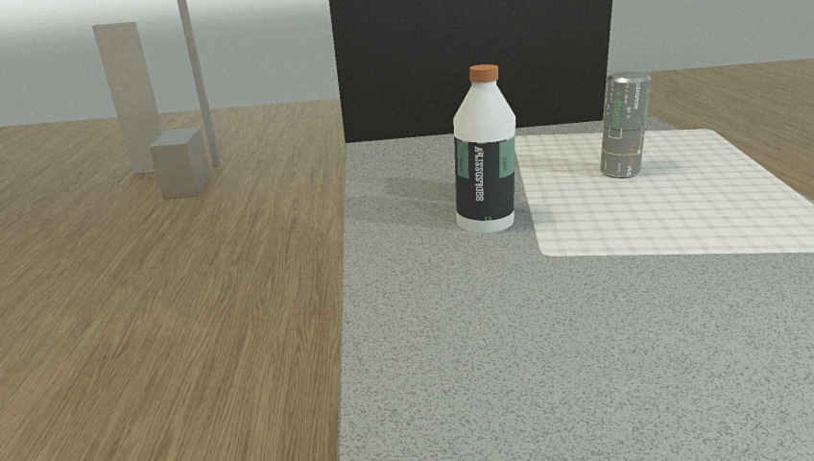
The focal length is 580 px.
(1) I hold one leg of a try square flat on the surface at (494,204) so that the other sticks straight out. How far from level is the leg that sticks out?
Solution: 0 deg
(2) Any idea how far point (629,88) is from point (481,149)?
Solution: 246mm
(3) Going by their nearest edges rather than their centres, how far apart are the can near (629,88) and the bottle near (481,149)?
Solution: 180mm
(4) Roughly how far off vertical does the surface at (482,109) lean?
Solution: 31 deg
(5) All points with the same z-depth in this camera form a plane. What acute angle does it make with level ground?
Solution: 64 deg
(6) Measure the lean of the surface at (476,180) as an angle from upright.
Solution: 0 deg
